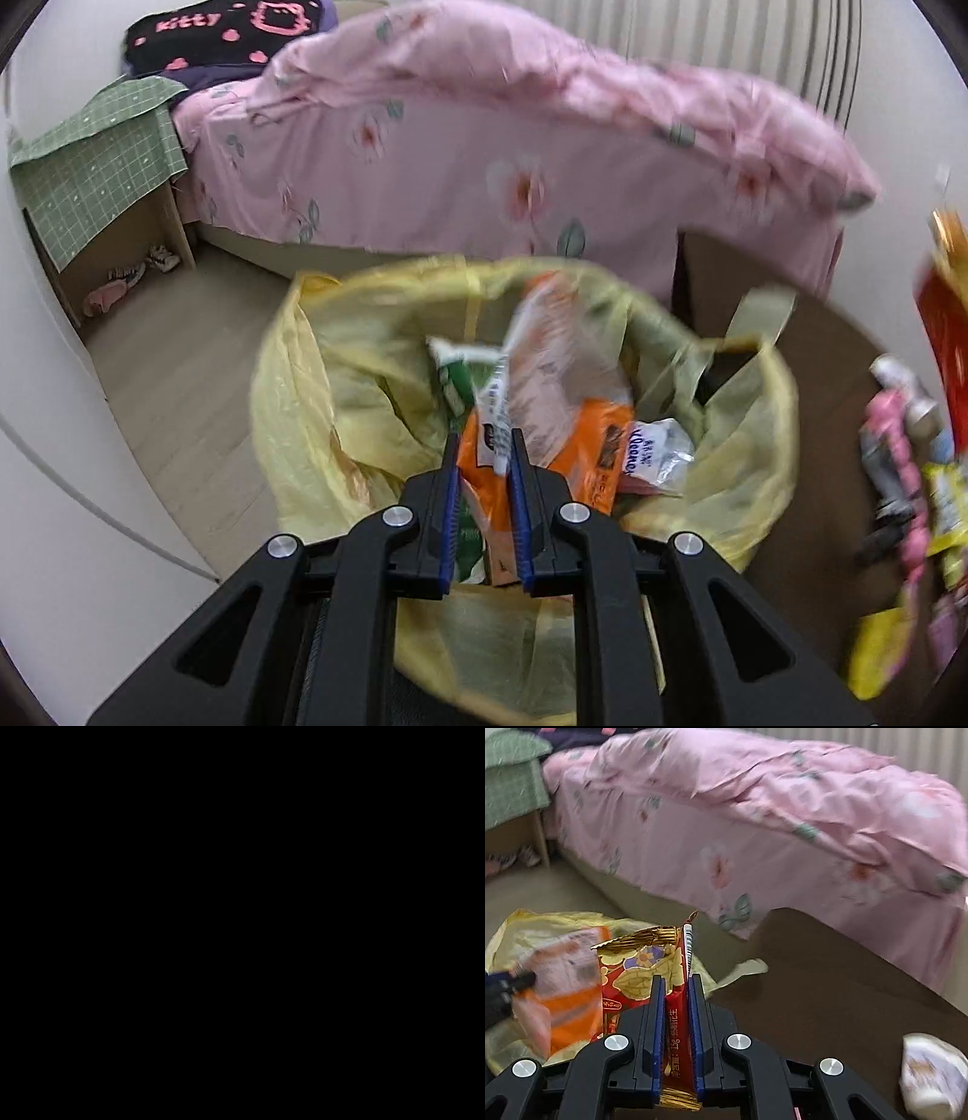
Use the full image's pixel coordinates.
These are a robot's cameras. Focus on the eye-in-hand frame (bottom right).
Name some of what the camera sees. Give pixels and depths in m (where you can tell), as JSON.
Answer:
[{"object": "red-and-gold peanut wrapper", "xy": [641, 972], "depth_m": 0.133}, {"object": "white crumpled cup", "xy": [933, 1079]}]

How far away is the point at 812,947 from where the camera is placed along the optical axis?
1.220 ft

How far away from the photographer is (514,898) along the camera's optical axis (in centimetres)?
126.4

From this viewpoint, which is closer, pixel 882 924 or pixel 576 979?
pixel 576 979

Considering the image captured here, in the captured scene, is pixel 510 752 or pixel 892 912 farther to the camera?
pixel 510 752

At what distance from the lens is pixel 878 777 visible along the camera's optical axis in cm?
41.2

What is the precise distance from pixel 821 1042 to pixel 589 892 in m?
1.335

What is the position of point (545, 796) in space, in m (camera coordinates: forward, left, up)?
(1.202, 0.890, 0.649)

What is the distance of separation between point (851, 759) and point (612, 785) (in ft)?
2.742

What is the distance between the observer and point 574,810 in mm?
1136

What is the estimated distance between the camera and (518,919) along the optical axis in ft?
1.034

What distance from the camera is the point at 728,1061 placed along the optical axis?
7.5 cm

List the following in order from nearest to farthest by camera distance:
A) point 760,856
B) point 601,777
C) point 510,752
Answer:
point 760,856 < point 601,777 < point 510,752

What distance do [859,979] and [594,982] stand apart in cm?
30.9

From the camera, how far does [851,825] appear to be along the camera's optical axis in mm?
425

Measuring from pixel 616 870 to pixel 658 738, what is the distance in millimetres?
535

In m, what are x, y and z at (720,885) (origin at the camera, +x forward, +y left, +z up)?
(0.671, 0.014, 0.087)

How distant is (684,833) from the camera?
2.272 ft
